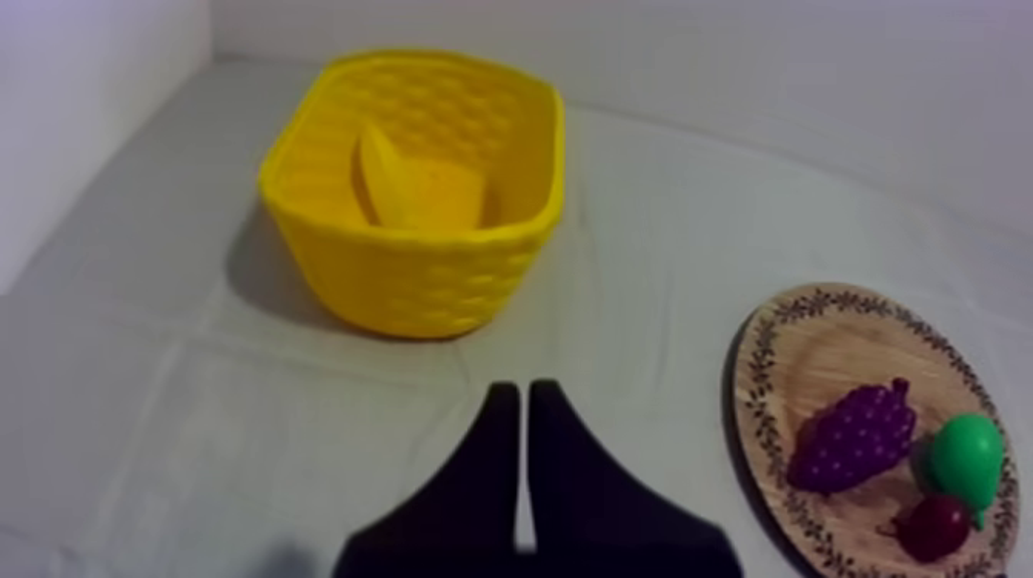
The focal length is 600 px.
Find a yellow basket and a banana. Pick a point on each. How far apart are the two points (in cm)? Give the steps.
Yellow basket: pixel (417, 292), depth: about 36.0 cm
Banana: pixel (383, 183), depth: about 50.4 cm
Offset across the image: about 11.0 cm
Depth offset = 50.4 - 36.0 = 14.4 cm
Total distance = sqrt(offset across the image^2 + depth offset^2) = sqrt(11.0^2 + 14.4^2) = 18.1 cm
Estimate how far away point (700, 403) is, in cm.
41.9
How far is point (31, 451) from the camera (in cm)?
29.1
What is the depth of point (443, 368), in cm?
40.6
